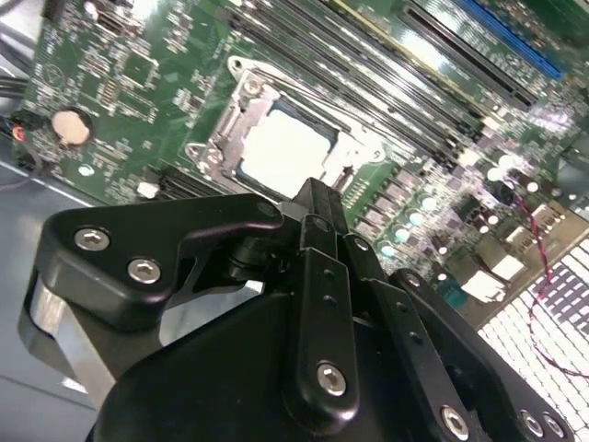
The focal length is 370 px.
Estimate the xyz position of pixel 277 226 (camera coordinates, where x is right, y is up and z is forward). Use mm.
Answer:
(-5, -2, 108)

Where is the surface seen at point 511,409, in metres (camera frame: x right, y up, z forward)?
(0.047, -0.041, 0.078)

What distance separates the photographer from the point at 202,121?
21.3 cm

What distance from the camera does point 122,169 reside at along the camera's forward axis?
0.748 feet

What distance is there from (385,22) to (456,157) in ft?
0.27

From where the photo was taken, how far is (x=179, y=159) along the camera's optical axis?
22.5 cm

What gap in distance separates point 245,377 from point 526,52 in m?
0.21

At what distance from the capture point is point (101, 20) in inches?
6.95

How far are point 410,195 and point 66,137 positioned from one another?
8.39 inches

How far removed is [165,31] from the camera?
191 mm

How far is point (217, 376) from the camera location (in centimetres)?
6.2

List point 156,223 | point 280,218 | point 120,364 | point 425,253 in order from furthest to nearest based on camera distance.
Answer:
1. point 425,253
2. point 280,218
3. point 156,223
4. point 120,364

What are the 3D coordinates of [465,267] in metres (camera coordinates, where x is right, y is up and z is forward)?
(0.114, -0.032, 0.239)

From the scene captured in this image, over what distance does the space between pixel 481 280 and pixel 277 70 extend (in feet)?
0.58

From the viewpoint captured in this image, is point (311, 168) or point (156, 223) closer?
point (156, 223)

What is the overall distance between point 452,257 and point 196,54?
21.0 cm

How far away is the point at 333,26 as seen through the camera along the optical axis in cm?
18.8

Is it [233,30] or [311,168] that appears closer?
[233,30]

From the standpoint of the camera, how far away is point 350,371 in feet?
0.22

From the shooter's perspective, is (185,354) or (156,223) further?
(156,223)

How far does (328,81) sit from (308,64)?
0.045 feet

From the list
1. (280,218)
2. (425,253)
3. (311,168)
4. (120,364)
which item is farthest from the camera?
(425,253)

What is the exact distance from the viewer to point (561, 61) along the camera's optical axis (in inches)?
7.17
